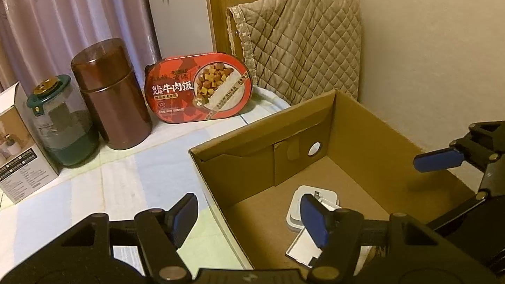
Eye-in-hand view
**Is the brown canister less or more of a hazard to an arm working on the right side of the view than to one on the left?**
Less.

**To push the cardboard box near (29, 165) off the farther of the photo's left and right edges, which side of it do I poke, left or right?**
Left.

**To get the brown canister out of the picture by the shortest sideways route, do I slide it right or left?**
Left.

